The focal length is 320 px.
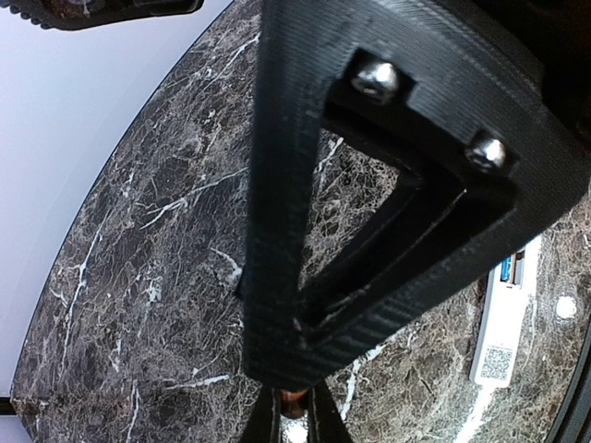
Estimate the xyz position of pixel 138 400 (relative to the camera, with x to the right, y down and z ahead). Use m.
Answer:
(-0.182, 0.215, 0.314)

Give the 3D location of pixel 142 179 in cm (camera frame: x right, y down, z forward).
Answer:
(-21.6, -6.5, 43.7)

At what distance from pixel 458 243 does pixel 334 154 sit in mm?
310

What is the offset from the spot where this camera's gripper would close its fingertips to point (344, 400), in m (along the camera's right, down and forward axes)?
(0.050, 0.109, 0.165)

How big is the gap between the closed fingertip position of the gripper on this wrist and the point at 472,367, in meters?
0.219

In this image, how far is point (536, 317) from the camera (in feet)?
0.740

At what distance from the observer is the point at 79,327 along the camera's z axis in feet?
1.249

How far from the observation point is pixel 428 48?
0.039 m

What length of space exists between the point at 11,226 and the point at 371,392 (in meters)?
0.567

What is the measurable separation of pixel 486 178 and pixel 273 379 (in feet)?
0.211

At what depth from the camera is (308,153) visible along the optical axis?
49 millimetres

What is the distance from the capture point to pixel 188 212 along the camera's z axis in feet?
1.264

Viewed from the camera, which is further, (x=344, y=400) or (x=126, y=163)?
(x=126, y=163)

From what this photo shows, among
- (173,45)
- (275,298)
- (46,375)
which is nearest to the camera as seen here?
(275,298)

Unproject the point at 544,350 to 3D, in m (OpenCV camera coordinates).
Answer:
(0.240, 0.119, 0.211)

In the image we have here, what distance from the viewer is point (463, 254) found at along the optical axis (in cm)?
5.3

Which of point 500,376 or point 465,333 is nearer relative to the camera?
point 500,376

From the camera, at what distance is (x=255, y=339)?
6.6cm

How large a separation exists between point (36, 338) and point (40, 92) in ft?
1.343

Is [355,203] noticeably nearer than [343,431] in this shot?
No

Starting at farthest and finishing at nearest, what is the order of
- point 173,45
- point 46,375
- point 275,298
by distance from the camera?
point 173,45
point 46,375
point 275,298

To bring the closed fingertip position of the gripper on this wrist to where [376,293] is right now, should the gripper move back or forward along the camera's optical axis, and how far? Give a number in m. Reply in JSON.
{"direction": "back", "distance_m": 0.032}

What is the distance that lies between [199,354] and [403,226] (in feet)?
1.012

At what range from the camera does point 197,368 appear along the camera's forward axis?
1.015ft

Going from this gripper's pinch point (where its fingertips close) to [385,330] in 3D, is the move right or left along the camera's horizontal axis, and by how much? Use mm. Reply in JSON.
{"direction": "right", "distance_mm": 18}

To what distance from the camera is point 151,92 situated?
54.0 centimetres
